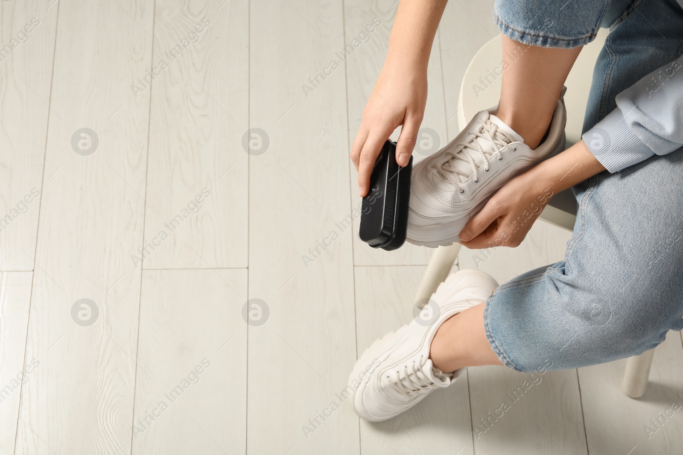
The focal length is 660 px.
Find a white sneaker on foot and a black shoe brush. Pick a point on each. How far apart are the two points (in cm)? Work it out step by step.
White sneaker on foot: at (473, 175), depth ≈ 84.7 cm
Black shoe brush: at (387, 202), depth ≈ 82.4 cm
Offset across the image ≈ 11.6 cm
Depth offset = 84.7 - 82.4 = 2.3 cm
Distance = √(offset across the image² + depth offset²) = √(11.6² + 2.3²) = 11.8 cm
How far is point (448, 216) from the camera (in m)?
0.851
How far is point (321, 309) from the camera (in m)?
1.232
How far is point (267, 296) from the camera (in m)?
1.239
